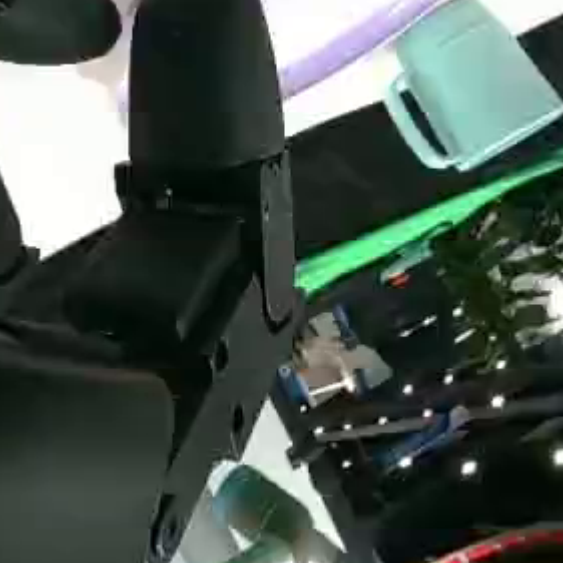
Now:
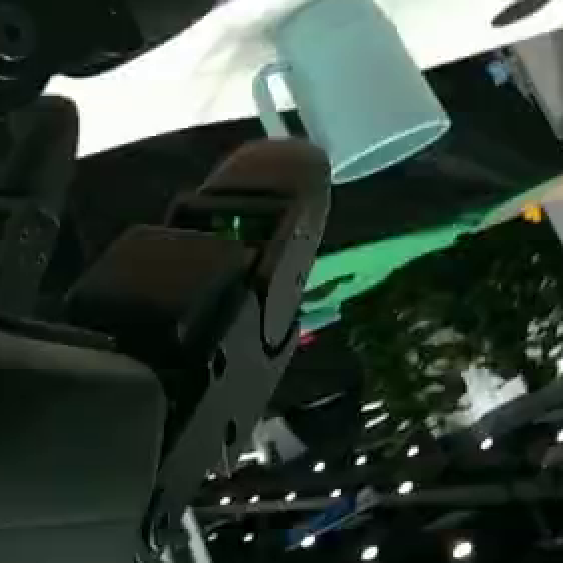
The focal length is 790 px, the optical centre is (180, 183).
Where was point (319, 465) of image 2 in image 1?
[408, 388]
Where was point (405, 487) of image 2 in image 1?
[498, 401]
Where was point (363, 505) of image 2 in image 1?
[458, 422]
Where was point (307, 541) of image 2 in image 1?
[405, 462]
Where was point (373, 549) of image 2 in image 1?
[472, 464]
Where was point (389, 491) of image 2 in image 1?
[483, 406]
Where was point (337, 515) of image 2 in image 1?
[433, 434]
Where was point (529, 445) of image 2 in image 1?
out of view
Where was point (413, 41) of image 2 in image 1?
[510, 17]
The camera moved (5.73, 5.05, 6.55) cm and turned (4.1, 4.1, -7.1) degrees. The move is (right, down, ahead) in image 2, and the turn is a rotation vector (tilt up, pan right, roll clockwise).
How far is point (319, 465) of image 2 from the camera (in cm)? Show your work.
In image 1: (408, 388)
Lens distortion: small
Corrected for the turn = (408, 388) rotated by (-4.1, -4.1, 7.1) degrees = (322, 469)
Parallax in y = 469 − 465 = 4 px, too small to triangulate
Depth ≈ 494.0 cm
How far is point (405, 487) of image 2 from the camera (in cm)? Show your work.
In image 1: (498, 401)
Lens distortion: small
Corrected for the turn = (498, 401) rotated by (-4.1, -4.1, 7.1) degrees = (408, 491)
Parallax in y = 491 − 487 = 4 px, too small to triangulate
Depth ≈ 471.6 cm
